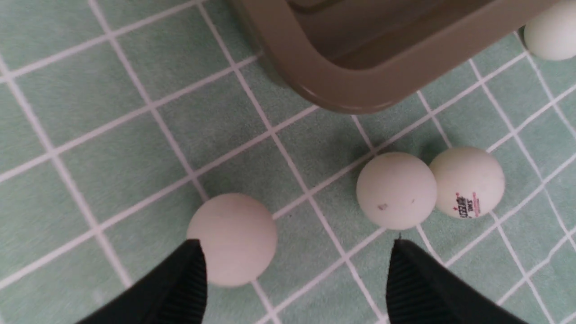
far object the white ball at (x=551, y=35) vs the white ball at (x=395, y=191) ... the white ball at (x=551, y=35)
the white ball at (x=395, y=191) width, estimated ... 40 mm
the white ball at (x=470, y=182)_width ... 37 mm
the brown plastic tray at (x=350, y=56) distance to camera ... 232 mm
